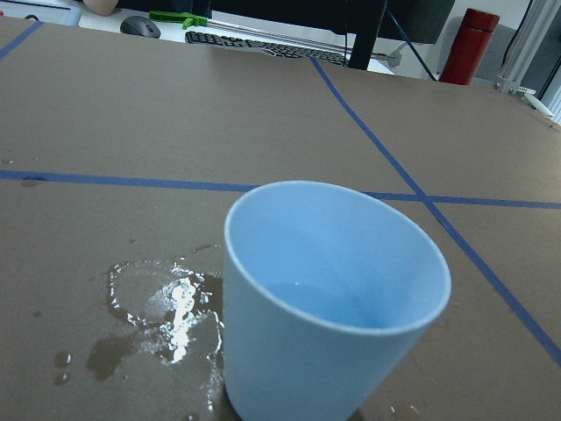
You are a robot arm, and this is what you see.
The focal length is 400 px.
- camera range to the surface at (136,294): 20.8cm
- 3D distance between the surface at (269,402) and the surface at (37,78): 40.6cm
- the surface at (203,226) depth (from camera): 26.4cm
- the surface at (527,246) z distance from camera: 32.5cm
